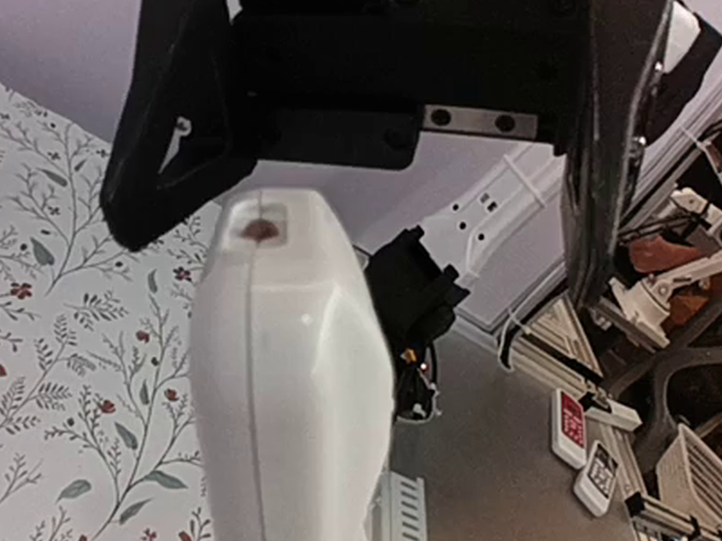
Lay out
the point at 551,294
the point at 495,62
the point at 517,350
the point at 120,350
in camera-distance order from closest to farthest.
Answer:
1. the point at 495,62
2. the point at 120,350
3. the point at 551,294
4. the point at 517,350

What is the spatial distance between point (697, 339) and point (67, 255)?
1.697 m

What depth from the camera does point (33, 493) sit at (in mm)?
317

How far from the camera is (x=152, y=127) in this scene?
0.416 feet

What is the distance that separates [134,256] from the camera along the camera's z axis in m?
0.527

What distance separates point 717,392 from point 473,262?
1785 mm

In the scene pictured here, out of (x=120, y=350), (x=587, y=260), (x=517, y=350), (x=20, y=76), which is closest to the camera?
(x=587, y=260)

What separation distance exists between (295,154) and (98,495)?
0.276 metres

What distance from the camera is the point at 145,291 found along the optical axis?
505 mm

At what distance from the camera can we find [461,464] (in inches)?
23.47

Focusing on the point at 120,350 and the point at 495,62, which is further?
the point at 120,350

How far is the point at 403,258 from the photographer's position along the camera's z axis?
0.540 metres

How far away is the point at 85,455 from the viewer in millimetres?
360

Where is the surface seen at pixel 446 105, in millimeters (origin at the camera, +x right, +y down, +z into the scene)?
(26, -48, 176)

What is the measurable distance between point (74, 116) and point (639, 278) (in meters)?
1.233

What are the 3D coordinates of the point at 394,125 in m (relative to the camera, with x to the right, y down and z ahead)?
(0.010, -0.042, 0.176)

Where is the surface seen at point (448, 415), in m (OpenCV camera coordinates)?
(0.095, 0.155, 0.646)

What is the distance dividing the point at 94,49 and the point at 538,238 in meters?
0.597

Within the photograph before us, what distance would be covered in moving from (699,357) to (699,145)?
3.838ft

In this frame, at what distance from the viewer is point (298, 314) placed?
0.055 m

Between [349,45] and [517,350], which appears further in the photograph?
[517,350]

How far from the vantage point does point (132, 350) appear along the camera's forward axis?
1.475 ft

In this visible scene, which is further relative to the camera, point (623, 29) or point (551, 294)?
point (551, 294)
